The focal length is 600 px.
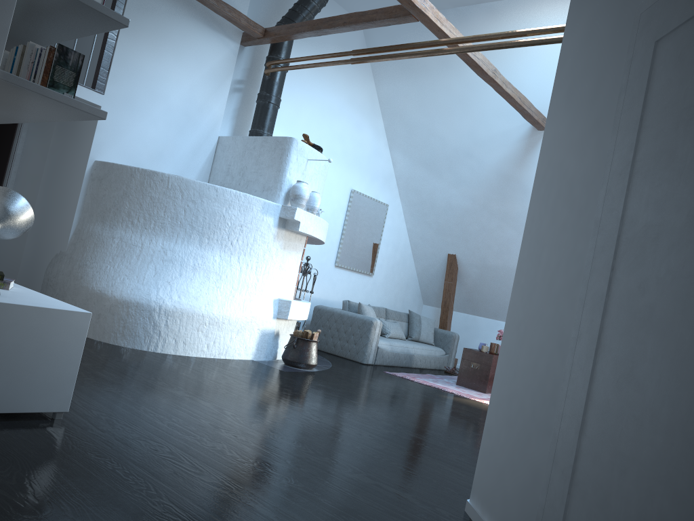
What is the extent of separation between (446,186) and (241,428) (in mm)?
6745

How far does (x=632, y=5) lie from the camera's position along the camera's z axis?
2.22 m

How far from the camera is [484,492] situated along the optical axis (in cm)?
258

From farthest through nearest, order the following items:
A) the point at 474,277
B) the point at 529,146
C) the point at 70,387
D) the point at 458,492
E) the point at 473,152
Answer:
the point at 474,277
the point at 473,152
the point at 529,146
the point at 458,492
the point at 70,387

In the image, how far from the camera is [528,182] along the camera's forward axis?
8447mm

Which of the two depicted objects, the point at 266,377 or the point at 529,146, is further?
the point at 529,146

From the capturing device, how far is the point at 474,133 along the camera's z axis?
28.1 ft

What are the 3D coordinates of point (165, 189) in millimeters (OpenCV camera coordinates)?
(-1706, -664, 5636)

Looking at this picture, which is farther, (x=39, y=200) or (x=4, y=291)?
(x=39, y=200)

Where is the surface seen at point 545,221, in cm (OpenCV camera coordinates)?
(85, -17, 257)

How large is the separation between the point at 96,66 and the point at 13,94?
354cm

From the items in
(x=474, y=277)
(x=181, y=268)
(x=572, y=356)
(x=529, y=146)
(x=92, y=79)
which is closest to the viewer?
(x=572, y=356)

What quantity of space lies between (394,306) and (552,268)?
803 cm

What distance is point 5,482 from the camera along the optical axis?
198 cm

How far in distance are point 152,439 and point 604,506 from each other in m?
1.95

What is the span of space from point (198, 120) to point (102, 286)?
2.34 metres

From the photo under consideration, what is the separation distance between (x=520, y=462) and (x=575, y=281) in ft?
2.37

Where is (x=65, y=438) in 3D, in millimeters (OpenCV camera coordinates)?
(-1187, 750, 2533)

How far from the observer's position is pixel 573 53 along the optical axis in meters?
2.69

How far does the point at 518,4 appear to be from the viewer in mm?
7279

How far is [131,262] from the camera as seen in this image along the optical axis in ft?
17.8

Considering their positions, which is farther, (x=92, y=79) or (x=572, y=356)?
(x=92, y=79)

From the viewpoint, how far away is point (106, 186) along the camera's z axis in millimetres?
5742
